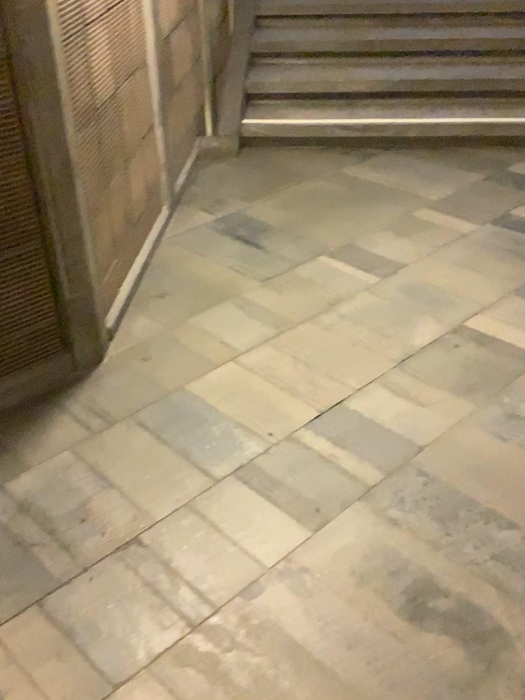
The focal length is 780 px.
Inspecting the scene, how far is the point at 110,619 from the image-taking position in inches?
66.4

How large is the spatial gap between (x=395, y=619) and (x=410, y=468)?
0.49 metres

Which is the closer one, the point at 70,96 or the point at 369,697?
the point at 369,697

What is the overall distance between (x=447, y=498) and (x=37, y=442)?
112 centimetres

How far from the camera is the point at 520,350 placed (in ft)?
8.33

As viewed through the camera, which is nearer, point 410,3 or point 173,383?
point 173,383

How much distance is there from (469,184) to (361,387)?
180cm

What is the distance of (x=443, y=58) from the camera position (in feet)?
15.0

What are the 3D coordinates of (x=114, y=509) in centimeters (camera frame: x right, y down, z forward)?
(-37, 40, 197)

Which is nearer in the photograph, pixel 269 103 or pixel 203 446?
pixel 203 446

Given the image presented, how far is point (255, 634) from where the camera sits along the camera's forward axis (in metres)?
1.65

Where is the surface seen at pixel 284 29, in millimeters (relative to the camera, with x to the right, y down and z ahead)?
(139, -2014, 4875)

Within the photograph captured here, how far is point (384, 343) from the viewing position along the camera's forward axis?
102 inches

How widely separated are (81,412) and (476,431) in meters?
1.14

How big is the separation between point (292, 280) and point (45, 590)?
1.58 m

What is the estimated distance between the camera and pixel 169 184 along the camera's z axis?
11.7ft

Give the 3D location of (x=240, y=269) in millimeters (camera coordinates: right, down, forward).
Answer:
(-87, -317, 3062)

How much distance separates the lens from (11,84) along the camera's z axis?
2.00m

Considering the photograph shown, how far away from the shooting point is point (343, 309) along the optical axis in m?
2.79

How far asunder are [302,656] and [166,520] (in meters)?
0.51

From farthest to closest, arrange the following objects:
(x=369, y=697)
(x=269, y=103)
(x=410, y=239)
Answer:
1. (x=269, y=103)
2. (x=410, y=239)
3. (x=369, y=697)

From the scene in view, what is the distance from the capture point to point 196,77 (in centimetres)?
411

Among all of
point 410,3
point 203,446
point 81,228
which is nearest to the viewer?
point 203,446
